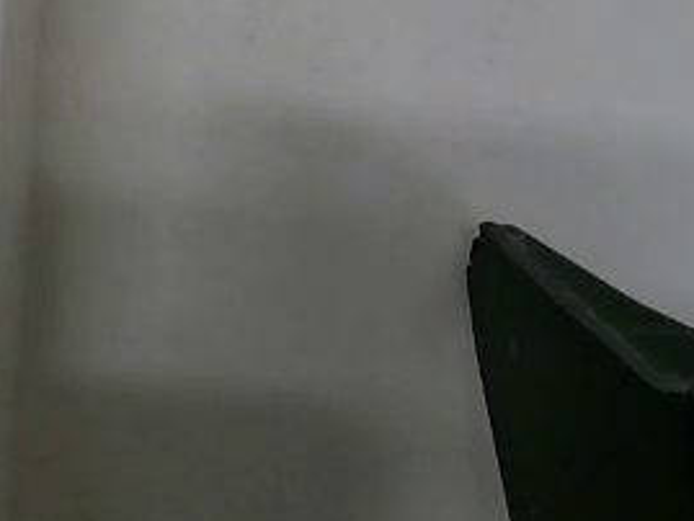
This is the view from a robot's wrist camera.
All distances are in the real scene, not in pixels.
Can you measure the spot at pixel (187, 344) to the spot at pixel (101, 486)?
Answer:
21 millimeters
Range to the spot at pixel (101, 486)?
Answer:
135 millimeters
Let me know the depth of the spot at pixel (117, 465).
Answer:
135 millimeters
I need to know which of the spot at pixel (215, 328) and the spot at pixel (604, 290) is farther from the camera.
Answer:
the spot at pixel (215, 328)
